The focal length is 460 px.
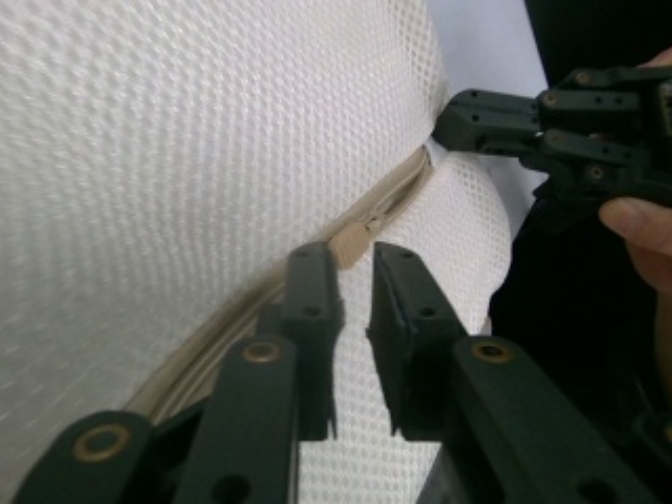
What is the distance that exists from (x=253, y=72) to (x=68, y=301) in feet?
0.247

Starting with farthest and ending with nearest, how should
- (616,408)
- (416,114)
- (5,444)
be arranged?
(616,408) > (416,114) > (5,444)

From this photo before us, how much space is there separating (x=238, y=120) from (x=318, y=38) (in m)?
0.049

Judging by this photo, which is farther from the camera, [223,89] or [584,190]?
[584,190]

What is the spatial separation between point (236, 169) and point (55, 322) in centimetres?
5.5

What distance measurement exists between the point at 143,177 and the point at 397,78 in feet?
0.395

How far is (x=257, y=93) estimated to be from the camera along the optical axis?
0.122 m

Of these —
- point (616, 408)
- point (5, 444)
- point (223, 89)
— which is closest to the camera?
point (5, 444)

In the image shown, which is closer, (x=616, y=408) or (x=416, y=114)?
(x=416, y=114)

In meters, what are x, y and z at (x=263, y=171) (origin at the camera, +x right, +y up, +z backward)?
(-0.020, 0.022, -0.122)

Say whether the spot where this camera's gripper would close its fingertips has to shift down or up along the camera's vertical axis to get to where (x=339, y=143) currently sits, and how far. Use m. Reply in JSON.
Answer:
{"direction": "up", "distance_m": 0.042}

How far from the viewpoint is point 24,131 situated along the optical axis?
7.8 cm

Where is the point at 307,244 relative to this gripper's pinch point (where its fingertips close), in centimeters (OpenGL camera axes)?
(-0.9, 0.9, 0.8)

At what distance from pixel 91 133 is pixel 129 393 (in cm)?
5.1

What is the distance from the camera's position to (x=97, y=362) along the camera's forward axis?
0.087 metres

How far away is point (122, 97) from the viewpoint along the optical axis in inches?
3.66

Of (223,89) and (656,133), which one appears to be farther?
(656,133)

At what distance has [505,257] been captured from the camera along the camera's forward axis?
22.9 centimetres

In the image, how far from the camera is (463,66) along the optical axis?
0.806ft

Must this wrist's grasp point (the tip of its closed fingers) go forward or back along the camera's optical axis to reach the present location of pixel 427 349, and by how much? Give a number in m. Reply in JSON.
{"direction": "back", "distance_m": 0.040}

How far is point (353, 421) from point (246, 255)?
0.189ft

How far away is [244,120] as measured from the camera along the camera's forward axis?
11.8 cm

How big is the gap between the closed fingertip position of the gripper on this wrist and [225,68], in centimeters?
6.2

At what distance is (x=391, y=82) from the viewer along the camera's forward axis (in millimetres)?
178

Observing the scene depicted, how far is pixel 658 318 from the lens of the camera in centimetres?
29.7

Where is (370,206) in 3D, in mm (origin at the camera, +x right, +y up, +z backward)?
(12, 15, -157)

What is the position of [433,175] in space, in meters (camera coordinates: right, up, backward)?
(0.041, 0.033, -0.197)
